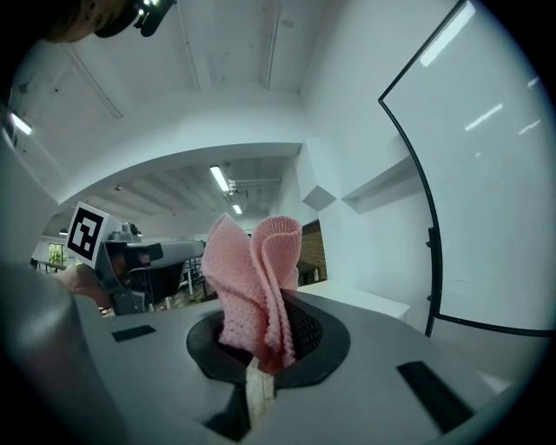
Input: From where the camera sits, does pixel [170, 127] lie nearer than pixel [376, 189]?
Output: No
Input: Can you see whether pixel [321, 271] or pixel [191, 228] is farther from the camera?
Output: pixel [191, 228]
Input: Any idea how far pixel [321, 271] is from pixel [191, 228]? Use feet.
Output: 17
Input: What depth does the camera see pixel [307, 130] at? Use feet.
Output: 4
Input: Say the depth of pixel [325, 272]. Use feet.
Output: 6
